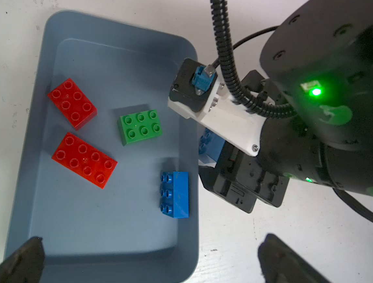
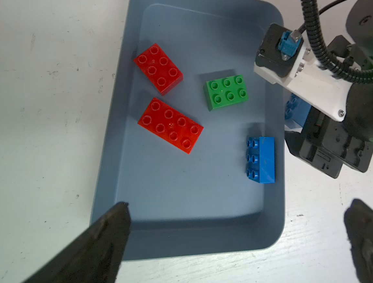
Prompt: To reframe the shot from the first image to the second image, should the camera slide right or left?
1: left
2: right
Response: 1

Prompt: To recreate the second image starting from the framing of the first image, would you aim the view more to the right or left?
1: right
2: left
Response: 2

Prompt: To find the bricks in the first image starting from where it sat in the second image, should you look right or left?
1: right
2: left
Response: 2

